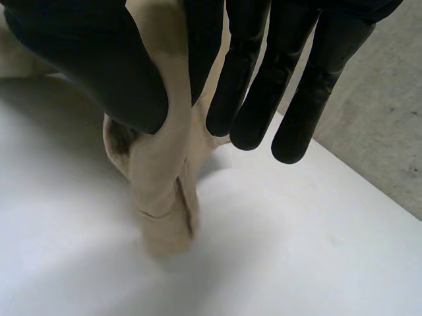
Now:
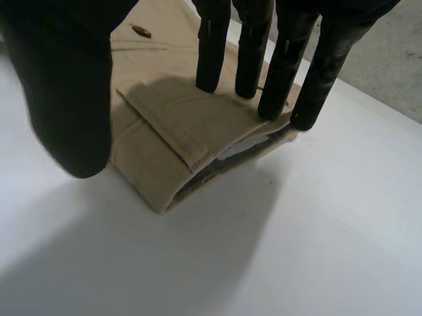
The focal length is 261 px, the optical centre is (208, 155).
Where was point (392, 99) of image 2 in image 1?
out of view
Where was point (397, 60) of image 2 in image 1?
out of view
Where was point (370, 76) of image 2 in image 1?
out of view
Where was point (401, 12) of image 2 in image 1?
out of view
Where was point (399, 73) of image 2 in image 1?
out of view
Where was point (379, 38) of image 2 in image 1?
out of view
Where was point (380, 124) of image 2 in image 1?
out of view
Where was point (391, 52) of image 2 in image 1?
out of view
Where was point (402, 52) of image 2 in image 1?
out of view
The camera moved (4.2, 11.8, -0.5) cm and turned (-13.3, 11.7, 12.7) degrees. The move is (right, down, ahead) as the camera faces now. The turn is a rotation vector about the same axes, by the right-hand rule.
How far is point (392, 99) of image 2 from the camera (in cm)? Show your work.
Same point in image 1: out of view, so can't triangulate
Depth ≈ 58.4 cm
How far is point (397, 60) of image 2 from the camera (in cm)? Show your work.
Same point in image 1: out of view, so can't triangulate
Depth ≈ 55.1 cm
